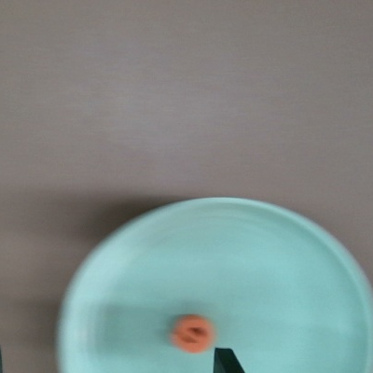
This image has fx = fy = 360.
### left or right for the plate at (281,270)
right

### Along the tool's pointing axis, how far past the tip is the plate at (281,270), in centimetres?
approximately 7.5 centimetres

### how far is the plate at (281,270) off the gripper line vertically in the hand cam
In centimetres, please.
up by 2.1 centimetres

